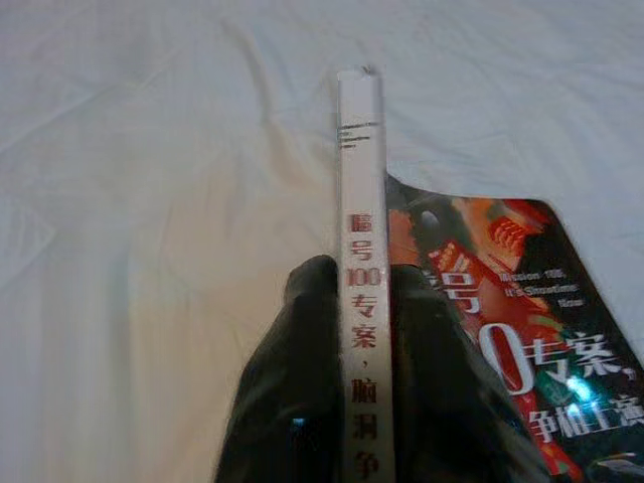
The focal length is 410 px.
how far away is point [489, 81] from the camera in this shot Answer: Its depth is about 269 mm.
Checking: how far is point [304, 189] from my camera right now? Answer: Its depth is about 228 mm.
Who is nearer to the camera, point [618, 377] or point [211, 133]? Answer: Point [618, 377] is closer to the camera.
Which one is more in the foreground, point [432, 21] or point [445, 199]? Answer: Should be point [445, 199].
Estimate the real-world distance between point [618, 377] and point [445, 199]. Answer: roughly 101 mm
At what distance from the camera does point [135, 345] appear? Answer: 183 mm, roughly.
